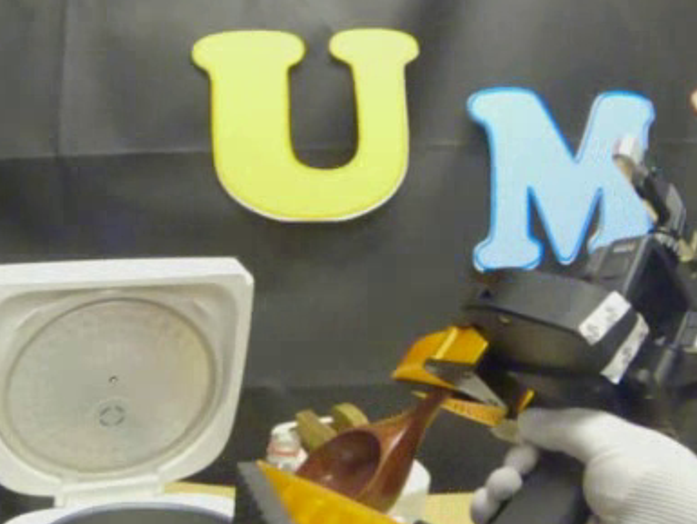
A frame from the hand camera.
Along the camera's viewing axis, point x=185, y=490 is 84.5 cm out.
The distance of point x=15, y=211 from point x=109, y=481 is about 58.5 cm.
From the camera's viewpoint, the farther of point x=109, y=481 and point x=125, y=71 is point x=125, y=71.
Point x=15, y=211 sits 84.4 cm from the camera.
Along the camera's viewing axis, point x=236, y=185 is 88.5 cm out.
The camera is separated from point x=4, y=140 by 83.3 cm.
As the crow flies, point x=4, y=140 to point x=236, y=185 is 41.7 cm.
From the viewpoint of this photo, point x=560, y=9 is 94.3 cm away.
